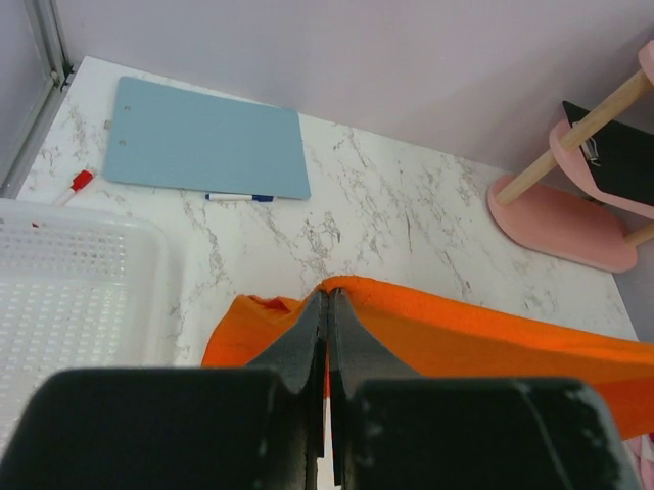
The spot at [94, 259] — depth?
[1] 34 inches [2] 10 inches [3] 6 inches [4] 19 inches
[4] 19 inches
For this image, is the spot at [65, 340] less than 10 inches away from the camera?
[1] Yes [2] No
[2] No
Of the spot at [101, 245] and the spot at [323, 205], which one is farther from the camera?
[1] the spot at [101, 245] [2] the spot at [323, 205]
[2] the spot at [323, 205]
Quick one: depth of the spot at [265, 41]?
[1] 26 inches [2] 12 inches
[1] 26 inches
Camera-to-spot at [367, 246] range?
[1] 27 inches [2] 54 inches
[1] 27 inches
